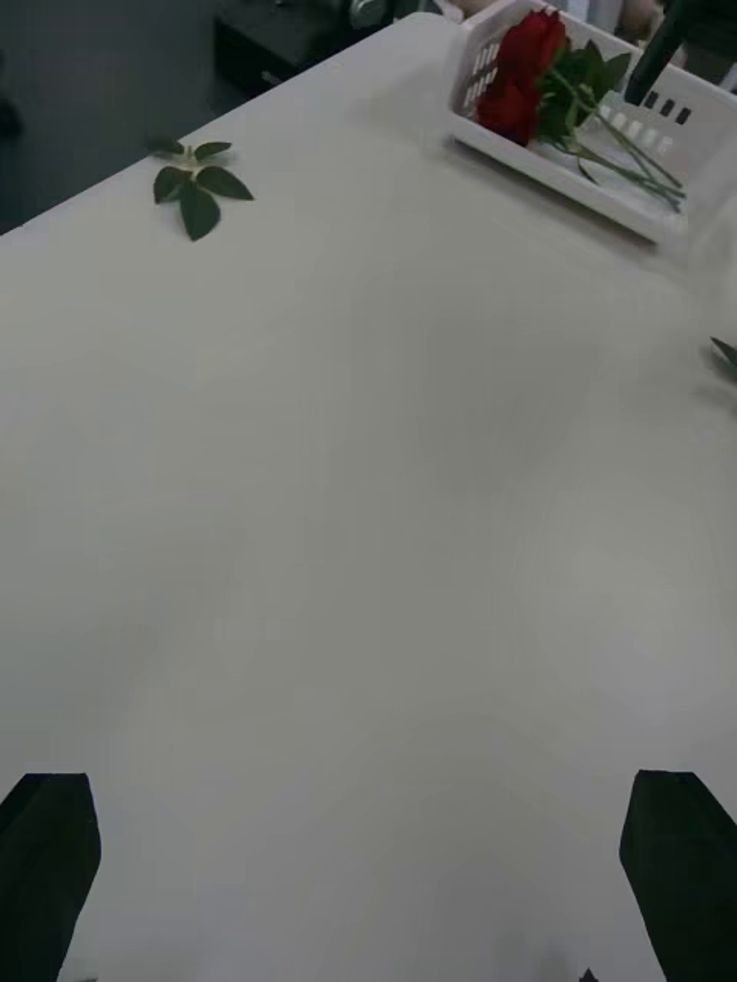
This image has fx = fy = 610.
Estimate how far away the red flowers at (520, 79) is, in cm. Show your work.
Actual span ≈ 16.1 cm
Opposite edges: (501, 133), (545, 11)
Apparent span = √((545 - 501)² + (133 - 11)²) = 130 px
Depth = focal length · actual span / apparent span = 610 · 16.1 / 130 = 75.5 cm
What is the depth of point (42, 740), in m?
0.309
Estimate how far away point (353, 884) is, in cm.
30.8
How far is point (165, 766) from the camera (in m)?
0.316
